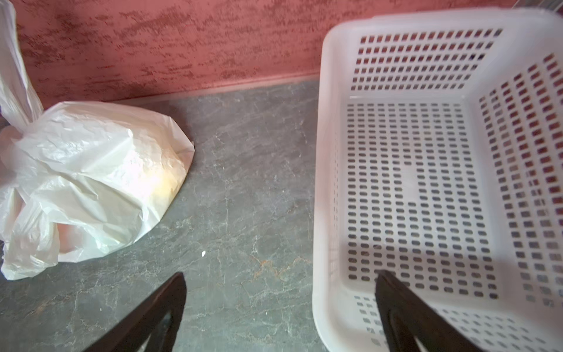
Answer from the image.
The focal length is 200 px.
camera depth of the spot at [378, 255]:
262 mm
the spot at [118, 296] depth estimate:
303 mm
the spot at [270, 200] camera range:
314 mm
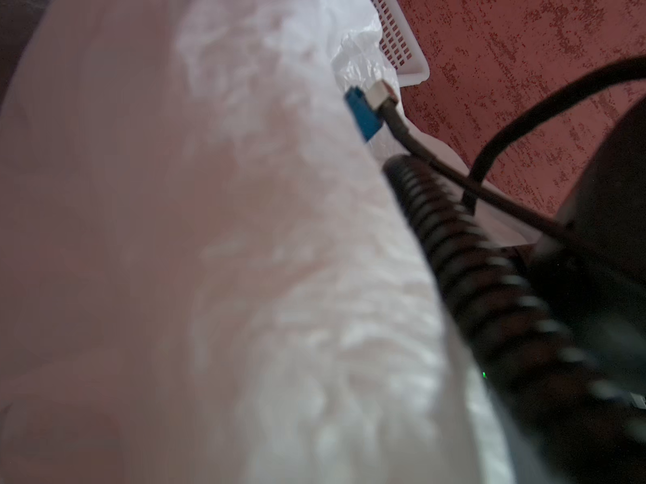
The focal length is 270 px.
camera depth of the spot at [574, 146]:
498 mm
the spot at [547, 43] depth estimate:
468 mm
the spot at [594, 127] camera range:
474 mm
